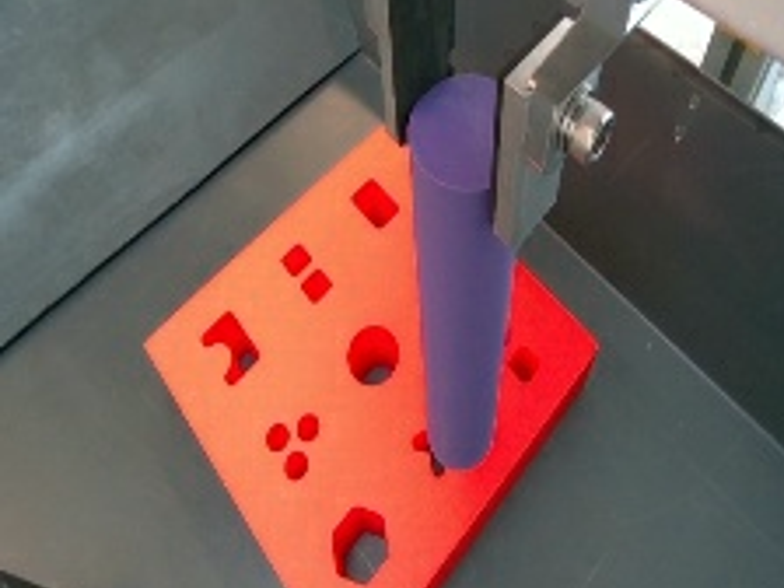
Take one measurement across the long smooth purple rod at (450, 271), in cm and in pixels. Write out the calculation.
Actual size ≈ 2.9 cm
Edge pixels: (418, 274), (508, 268)
Size in pixels = √((508 − 418)² + (274 − 268)²) = 90 px
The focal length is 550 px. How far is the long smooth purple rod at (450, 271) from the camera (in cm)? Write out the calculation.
Distance from the camera = focal length × actual size ÷ size in pixels = 550 × 2.9 ÷ 90 = 17.7 cm
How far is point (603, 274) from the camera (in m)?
0.460
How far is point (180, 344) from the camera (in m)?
0.382
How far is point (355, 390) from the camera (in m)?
0.368
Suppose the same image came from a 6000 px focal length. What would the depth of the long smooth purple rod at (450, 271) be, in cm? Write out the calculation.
Distance from the camera = focal length × actual size ÷ size in pixels = 6000 × 2.9 ÷ 90 = 193.3 cm
